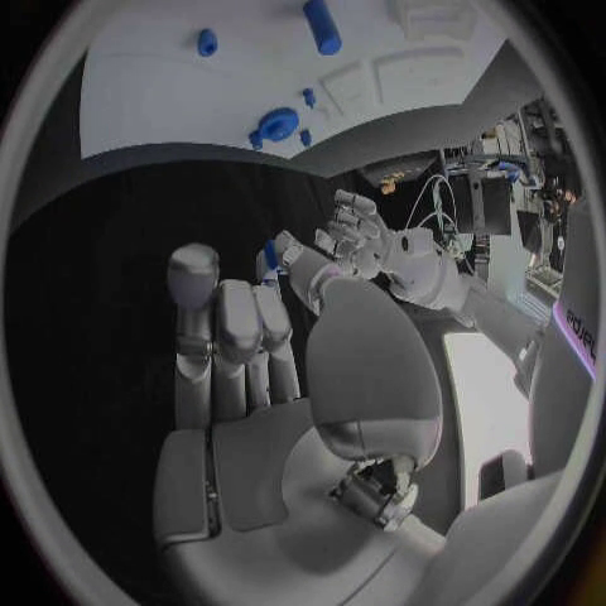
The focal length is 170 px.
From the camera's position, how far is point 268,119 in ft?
0.594

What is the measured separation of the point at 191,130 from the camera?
14.3 cm

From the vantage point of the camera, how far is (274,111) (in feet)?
0.571

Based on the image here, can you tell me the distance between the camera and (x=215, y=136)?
17.8 centimetres

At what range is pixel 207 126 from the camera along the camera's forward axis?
0.152 metres
